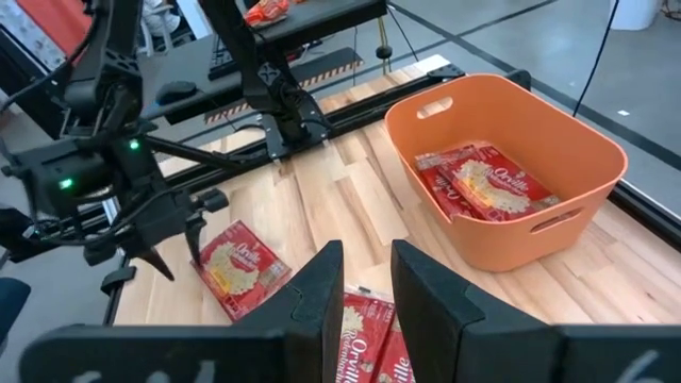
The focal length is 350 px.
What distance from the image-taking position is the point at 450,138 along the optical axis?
579 mm

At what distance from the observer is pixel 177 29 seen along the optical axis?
10.428 ft

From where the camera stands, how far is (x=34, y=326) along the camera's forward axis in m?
1.54

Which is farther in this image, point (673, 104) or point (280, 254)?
point (673, 104)

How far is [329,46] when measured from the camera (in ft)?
9.54

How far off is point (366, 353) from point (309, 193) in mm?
309

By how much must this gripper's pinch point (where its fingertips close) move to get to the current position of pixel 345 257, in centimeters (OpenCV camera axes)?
(0.0, 7.3, 38.8)

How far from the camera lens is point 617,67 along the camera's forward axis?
2015mm

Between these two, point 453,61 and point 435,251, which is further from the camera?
point 453,61

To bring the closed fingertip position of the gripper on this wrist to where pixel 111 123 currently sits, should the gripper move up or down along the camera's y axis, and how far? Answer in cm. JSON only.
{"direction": "up", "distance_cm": 9.5}

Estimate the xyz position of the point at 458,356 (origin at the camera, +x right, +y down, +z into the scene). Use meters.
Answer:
(0.022, 0.029, 0.062)

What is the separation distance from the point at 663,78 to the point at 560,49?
25.21 inches

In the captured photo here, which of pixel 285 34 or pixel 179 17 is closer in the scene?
pixel 285 34

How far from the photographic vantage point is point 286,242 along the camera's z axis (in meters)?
0.55

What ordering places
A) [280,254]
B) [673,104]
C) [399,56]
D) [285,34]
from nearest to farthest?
[280,254], [285,34], [673,104], [399,56]

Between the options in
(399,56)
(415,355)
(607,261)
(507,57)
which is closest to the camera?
(415,355)

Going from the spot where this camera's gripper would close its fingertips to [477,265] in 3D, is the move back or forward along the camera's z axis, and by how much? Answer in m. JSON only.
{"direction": "forward", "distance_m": 0.310}

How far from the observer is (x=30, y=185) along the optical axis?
0.35 meters

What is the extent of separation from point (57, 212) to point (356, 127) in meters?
0.52

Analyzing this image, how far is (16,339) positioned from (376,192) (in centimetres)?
185.2

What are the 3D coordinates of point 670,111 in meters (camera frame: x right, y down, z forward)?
(1.620, -0.402, 1.665)

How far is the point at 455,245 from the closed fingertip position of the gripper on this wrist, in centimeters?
34.7

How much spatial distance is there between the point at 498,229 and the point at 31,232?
33.77 inches

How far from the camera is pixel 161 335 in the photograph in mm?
35

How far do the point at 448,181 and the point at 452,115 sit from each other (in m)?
0.12

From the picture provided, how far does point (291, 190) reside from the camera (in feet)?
2.10

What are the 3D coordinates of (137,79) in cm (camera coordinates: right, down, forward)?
(-23.5, -13.5, 40.4)
